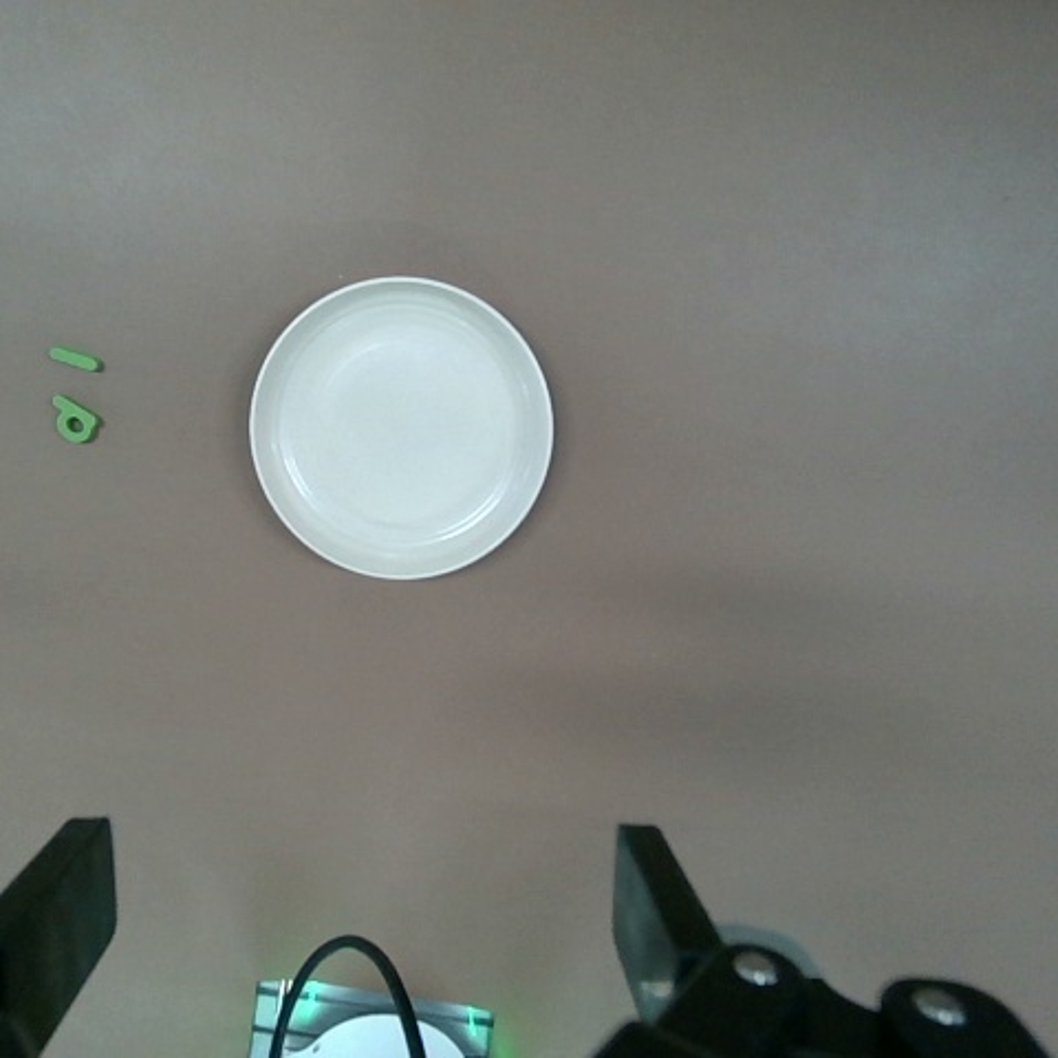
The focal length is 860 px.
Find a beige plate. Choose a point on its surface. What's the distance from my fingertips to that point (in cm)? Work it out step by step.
Where the fingertips would meet: pixel (372, 843), depth ~ 16.4 cm
Beige plate: pixel (402, 428), depth ~ 57.8 cm
Forward = object depth - fingertip depth = 57.8 - 16.4 = 41.4 cm
Right of the fingertips ~ -0.7 cm
Down from the fingertips ~ -13.0 cm
Total distance = sqrt(forward**2 + right**2 + down**2) = sqrt(41.4**2 + (-0.7)**2 + (-13.0)**2) = 43.4 cm
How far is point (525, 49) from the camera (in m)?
0.525
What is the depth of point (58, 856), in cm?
13.2
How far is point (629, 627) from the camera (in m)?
0.615
